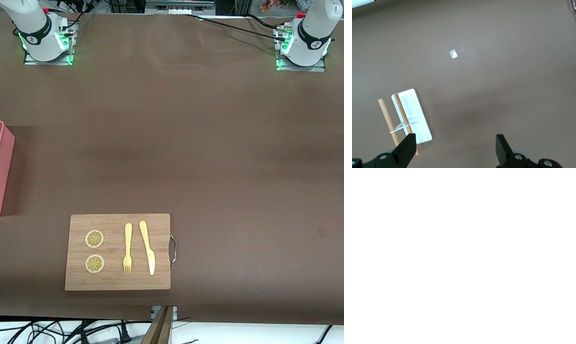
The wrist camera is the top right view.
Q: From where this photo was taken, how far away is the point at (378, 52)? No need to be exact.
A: about 0.56 m
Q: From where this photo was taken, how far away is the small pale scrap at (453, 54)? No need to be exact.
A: about 0.56 m
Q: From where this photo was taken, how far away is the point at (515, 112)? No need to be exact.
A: about 0.58 m
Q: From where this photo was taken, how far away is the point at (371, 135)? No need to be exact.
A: about 0.61 m
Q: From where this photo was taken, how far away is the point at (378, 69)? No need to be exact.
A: about 0.57 m
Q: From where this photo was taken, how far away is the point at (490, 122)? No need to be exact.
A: about 0.58 m
